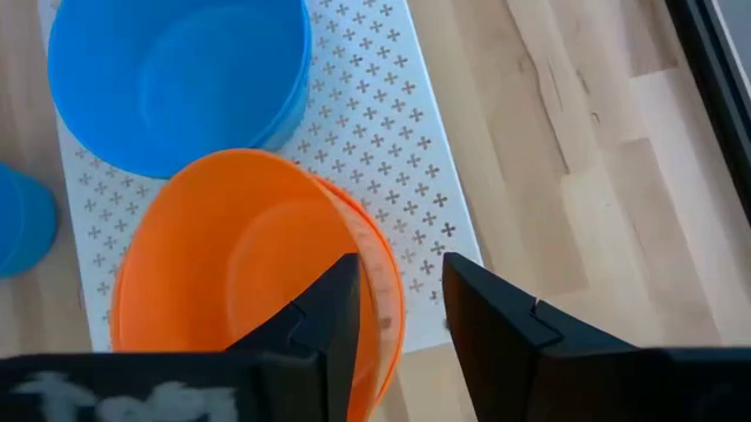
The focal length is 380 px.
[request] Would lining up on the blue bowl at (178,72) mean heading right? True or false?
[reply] false
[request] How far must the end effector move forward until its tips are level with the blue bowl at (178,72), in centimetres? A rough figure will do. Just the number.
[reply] 13
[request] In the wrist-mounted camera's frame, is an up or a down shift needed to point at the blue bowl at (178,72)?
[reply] up
